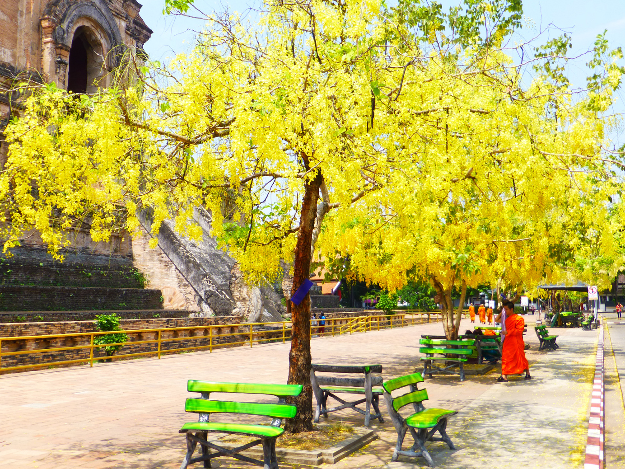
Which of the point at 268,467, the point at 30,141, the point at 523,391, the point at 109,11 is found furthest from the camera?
the point at 109,11

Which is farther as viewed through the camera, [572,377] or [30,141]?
[572,377]

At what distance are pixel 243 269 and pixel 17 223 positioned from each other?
3.53 m

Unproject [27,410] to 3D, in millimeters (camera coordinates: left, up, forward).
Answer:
(4307, -2654, 8449)

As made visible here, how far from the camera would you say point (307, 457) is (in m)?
5.76

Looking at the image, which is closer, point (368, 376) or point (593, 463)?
point (593, 463)

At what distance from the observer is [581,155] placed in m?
9.79

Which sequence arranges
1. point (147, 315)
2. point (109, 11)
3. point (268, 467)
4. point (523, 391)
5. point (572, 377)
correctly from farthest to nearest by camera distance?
point (109, 11) → point (147, 315) → point (572, 377) → point (523, 391) → point (268, 467)

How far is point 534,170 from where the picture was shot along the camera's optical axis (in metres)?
9.19

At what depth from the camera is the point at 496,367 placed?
1422 cm

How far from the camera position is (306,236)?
7.01 meters

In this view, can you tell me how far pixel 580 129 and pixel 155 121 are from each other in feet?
25.4

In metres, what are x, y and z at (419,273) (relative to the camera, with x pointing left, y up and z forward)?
(-2.41, -0.87, 12.45)

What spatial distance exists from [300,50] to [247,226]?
3240 mm

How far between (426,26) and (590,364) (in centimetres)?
1009

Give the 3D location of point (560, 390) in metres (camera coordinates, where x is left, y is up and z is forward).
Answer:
(-4.58, -2.88, 10.25)

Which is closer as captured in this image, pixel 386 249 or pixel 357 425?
pixel 357 425

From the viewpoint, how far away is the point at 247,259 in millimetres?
9322

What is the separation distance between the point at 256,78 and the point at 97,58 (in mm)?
24097

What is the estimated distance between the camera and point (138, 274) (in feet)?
79.1

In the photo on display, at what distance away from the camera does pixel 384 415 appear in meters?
8.40

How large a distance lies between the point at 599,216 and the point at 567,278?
19485 mm

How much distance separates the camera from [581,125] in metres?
10.3
